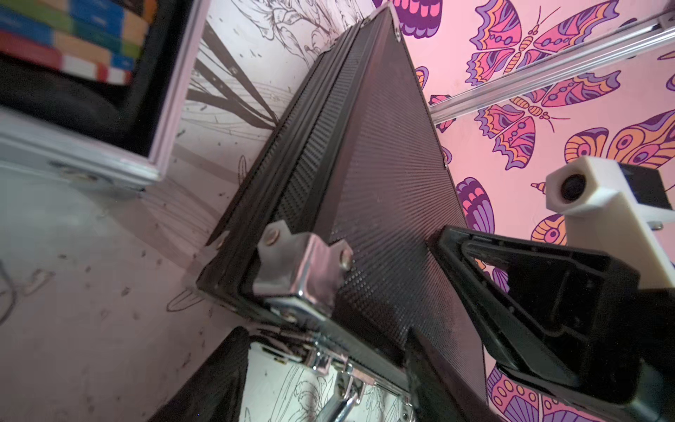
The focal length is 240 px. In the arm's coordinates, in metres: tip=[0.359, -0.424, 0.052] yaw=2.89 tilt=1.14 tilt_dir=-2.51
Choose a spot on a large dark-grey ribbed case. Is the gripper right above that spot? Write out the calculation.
Large dark-grey ribbed case: at (357, 185)
Spot straight below the gripper: (264, 330)
Gap right in the image: about -0.014 m, after correcting for the viewing angle (in raw pixels, the point is right of the landing spot)
Gap up in the image: about 0.053 m
Image right, in the arm's axes = (cos(yaw), sin(yaw)) = (cos(2.89), sin(2.89)) = (-0.969, 0.249)
Image up, in the arm's axes = (-sin(yaw), cos(yaw)) = (-0.249, -0.969)
Move = gap right * image right + gap up * image up = -0.014 * (-0.969, 0.249) + 0.053 * (-0.249, -0.969) = (0.000, -0.055) m
Target = tip + move = (0.359, -0.424) + (0.000, -0.055) = (0.359, -0.479) m
Distance to move = sqrt(0.000^2 + (-0.055)^2) = 0.055 m
Lined up (within 0.02 m)? 0.055 >= 0.02, so no
